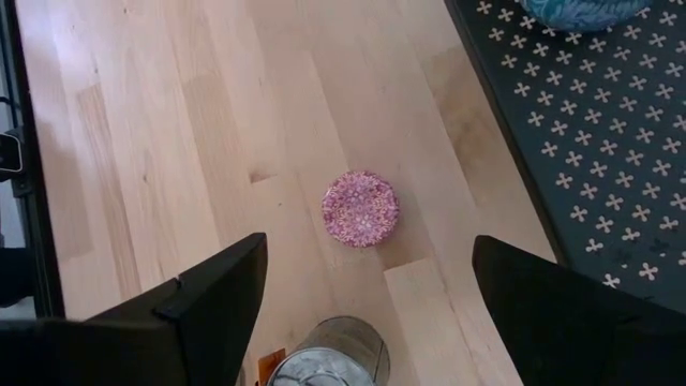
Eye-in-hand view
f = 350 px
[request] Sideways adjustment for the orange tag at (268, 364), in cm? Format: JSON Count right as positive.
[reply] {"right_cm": -6.1}
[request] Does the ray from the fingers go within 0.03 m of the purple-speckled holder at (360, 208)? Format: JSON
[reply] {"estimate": false}
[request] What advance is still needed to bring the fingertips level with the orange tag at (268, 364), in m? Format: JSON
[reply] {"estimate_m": 0.085}
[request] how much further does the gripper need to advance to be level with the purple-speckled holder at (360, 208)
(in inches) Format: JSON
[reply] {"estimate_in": 6.2}
